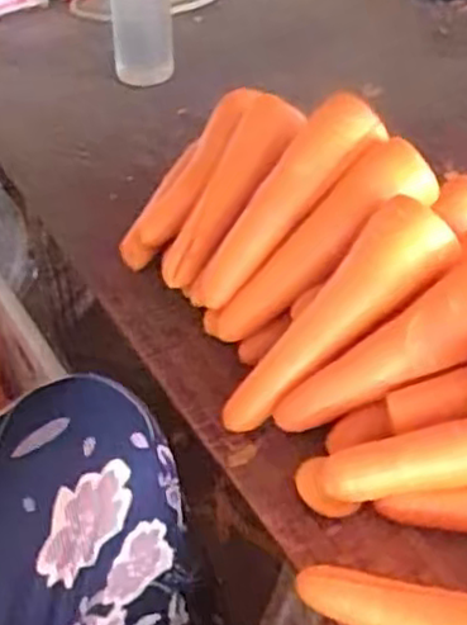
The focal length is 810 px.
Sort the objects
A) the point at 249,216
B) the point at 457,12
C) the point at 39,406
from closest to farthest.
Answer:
1. the point at 39,406
2. the point at 249,216
3. the point at 457,12

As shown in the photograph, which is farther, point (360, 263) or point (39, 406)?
point (360, 263)

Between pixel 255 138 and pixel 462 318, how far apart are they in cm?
26.0

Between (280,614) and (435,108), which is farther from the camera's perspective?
(435,108)

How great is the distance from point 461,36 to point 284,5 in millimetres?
324

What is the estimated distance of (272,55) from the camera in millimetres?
1137

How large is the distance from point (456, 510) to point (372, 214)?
0.21 m

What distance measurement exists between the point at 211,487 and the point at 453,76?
0.61 meters

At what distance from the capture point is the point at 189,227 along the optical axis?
0.71 m

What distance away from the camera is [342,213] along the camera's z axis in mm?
637

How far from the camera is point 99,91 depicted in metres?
1.12

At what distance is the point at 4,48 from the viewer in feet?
4.05

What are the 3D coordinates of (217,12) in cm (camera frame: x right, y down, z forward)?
(-3.0, -52.2, 140.3)

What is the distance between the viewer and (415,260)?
58.0 centimetres

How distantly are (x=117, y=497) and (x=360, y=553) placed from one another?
0.559ft

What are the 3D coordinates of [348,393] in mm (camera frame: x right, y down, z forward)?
(77, 55, 574)

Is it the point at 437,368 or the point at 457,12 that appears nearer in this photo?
the point at 437,368

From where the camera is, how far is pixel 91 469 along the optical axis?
44.7 centimetres

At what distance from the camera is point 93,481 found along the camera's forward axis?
44.5 cm

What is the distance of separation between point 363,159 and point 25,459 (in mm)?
353

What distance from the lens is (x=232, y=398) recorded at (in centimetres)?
60.7

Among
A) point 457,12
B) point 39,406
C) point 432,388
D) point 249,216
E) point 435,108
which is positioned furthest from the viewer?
point 457,12

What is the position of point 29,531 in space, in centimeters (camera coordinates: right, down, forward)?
(-10.9, 11.7, 42.4)
